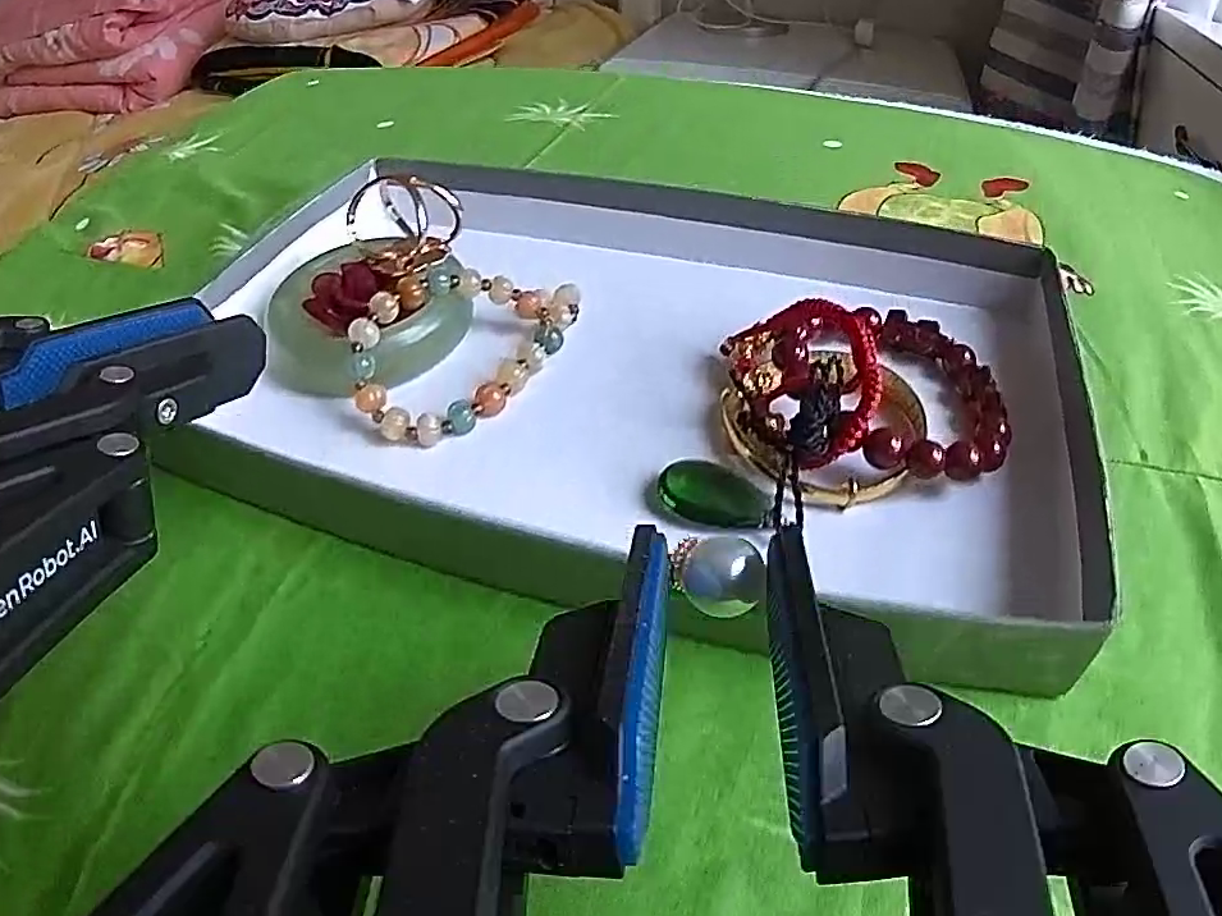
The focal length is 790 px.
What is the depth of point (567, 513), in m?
0.212
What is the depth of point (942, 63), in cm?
116.2
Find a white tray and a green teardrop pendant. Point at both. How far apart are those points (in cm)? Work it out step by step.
White tray: pixel (996, 575), depth ≈ 19.8 cm
Green teardrop pendant: pixel (704, 494), depth ≈ 21.1 cm
Offset across the image ≈ 8.1 cm
Depth offset = 21.1 − 19.8 = 1.3 cm
Distance = √(offset across the image² + depth offset²) = √(8.1² + 1.3²) = 8.2 cm
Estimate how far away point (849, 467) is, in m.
0.223
